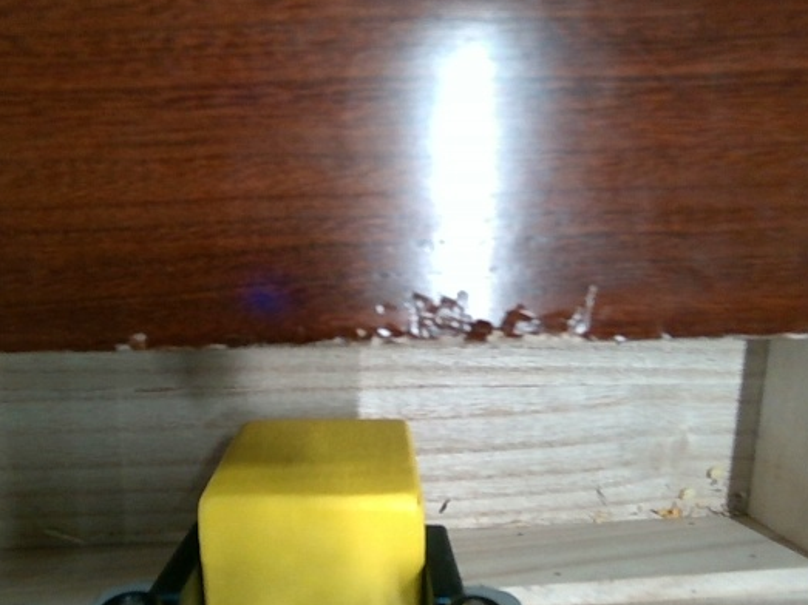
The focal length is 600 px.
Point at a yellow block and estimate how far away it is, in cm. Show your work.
Position in the image: (312, 503)
Edge pixels: (201, 553), (424, 553)
Span in pixels = 424 - 201 = 223 px
True span ≈ 4.9 cm
Distance from the camera = focal length · true span / span in pixels = 600 · 4.9 / 223 = 13.2 cm
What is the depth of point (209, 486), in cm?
13.7
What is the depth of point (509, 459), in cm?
22.0
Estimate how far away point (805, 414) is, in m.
0.209
